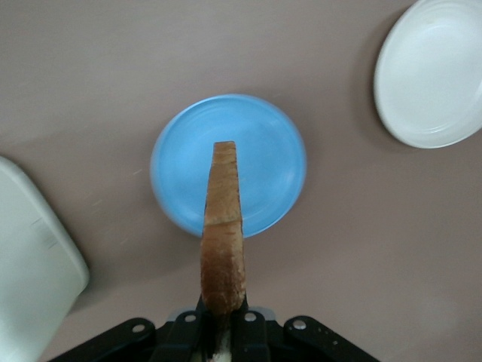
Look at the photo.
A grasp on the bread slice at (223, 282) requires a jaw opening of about 1.6 cm.
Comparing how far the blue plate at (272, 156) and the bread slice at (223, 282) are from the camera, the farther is the blue plate.
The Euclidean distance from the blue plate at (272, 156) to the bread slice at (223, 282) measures 30.1 cm.
